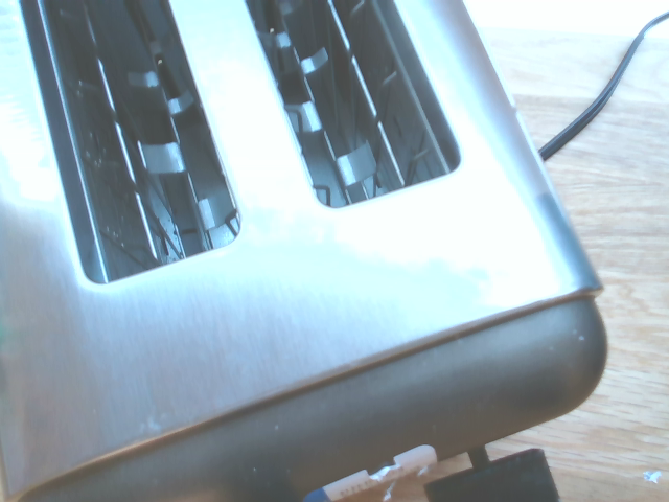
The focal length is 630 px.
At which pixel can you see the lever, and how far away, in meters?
(496, 478), 0.185 meters

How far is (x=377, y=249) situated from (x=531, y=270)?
0.04 metres

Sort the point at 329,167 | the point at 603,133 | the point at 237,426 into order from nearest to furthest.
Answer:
the point at 237,426
the point at 329,167
the point at 603,133

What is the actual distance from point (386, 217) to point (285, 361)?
1.68 inches

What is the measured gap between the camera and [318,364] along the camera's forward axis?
0.482 ft

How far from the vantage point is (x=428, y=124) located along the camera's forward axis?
17.8cm

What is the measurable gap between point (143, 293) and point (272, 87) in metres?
0.06

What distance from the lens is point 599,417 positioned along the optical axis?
12.30 inches

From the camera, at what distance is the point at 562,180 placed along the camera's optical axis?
0.35m

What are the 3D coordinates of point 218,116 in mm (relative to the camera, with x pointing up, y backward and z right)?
(33, -165, -30)

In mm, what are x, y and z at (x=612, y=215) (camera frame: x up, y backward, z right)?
(16, -342, 148)

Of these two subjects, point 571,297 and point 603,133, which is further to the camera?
point 603,133

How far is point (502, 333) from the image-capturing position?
0.15 meters

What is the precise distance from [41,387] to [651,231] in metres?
0.31

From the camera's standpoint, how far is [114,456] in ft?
0.47

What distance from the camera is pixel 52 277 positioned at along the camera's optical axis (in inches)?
6.06

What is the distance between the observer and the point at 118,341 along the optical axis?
149 mm

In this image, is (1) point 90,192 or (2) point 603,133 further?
(2) point 603,133
